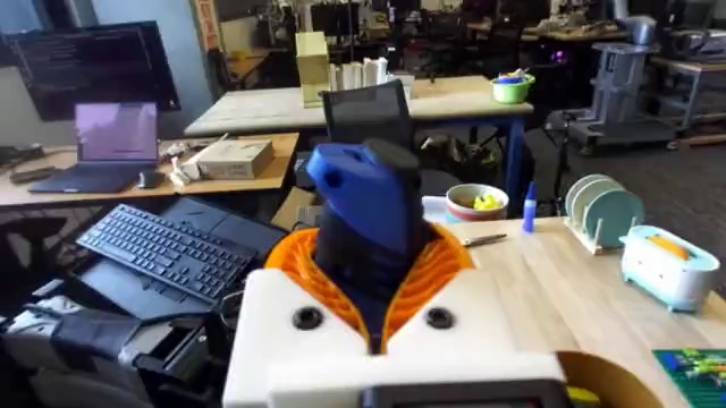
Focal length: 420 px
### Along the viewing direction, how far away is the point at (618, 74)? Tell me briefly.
Seen from the camera, the point at (618, 74) lies at a depth of 3.914 m.

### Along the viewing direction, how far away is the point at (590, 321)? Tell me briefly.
Seen from the camera, the point at (590, 321) lies at a depth of 0.663 m.

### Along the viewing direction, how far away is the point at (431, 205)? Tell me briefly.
Seen from the camera, the point at (431, 205) lies at a depth of 1.151 m.

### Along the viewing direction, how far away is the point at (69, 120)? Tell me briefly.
Seen from the camera, the point at (69, 120) lies at a depth of 2.071 m.

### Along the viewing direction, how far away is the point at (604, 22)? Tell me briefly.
Seen from the camera, the point at (604, 22) lies at a depth of 4.461 m.

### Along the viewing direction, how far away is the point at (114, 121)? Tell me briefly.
Seen from the camera, the point at (114, 121) lies at a depth of 1.907 m.

